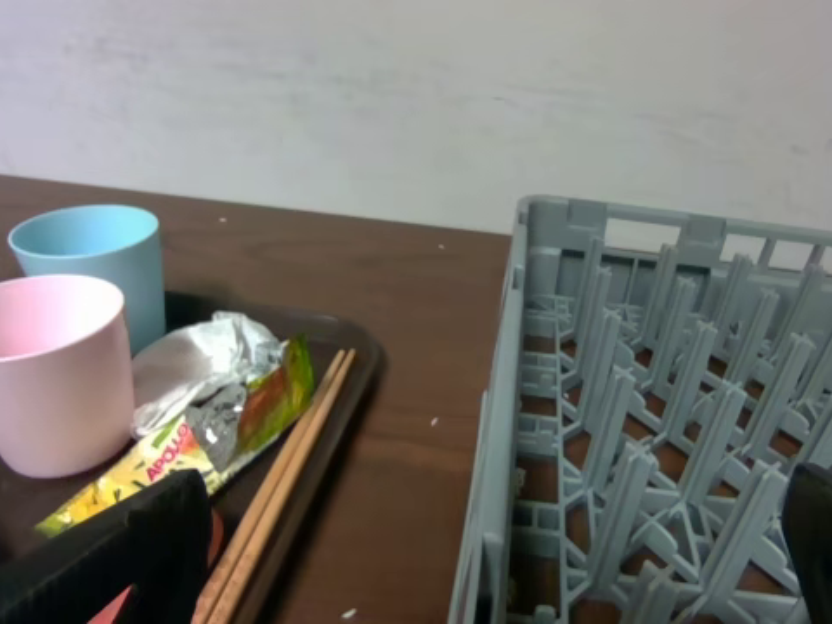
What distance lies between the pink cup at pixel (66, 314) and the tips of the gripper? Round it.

0.30 m

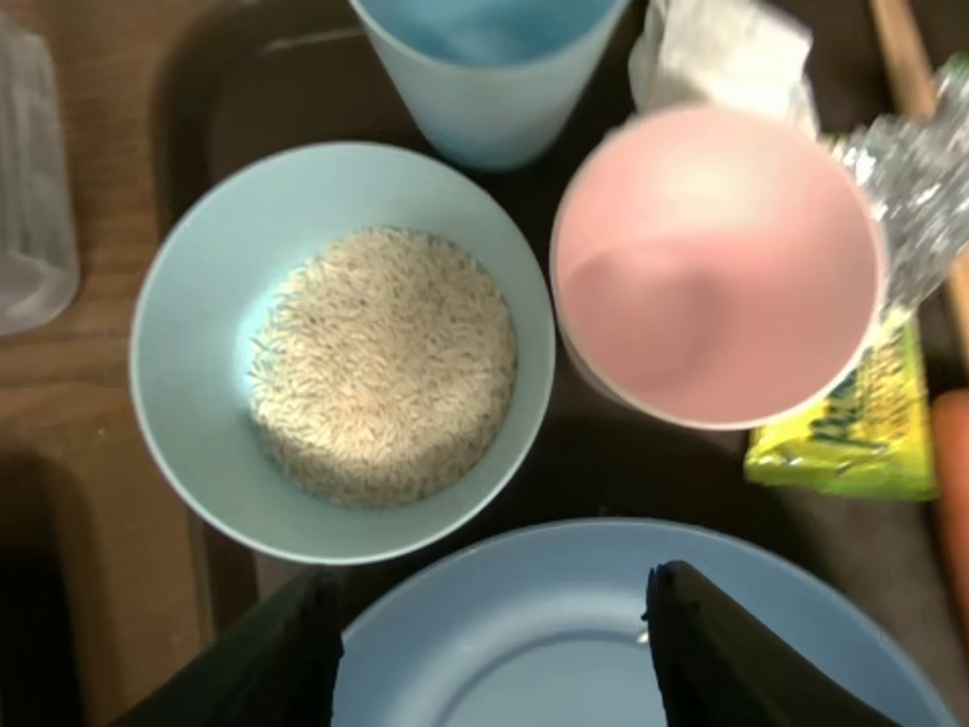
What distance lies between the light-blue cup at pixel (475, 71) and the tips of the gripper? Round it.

0.12 m

